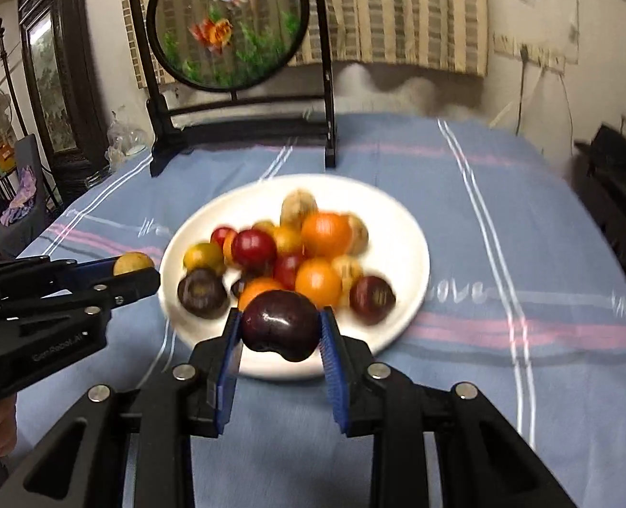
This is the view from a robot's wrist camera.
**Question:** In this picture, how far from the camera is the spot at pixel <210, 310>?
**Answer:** Depth: 23.5 centimeters.

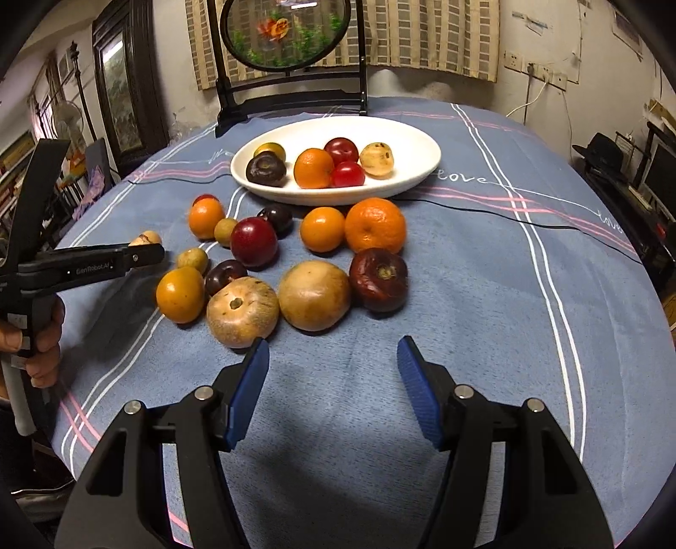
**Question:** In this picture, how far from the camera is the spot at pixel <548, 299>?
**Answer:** Depth: 15.3 centimeters.

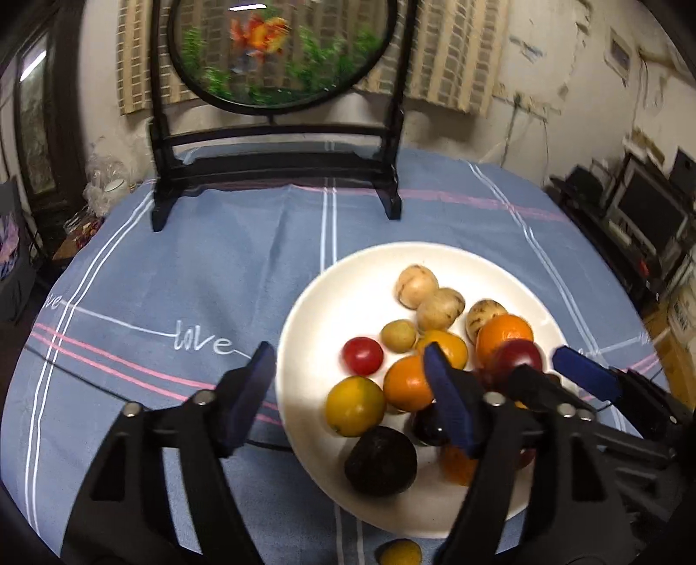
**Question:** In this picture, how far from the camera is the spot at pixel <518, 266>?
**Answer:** Depth: 30.0 centimeters.

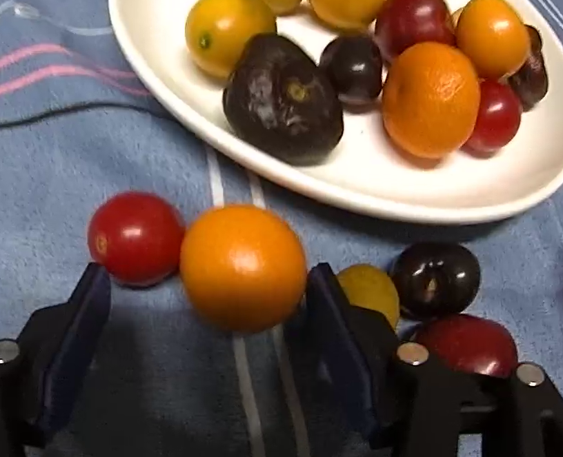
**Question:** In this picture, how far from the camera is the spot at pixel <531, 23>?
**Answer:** Depth: 21.5 centimeters.

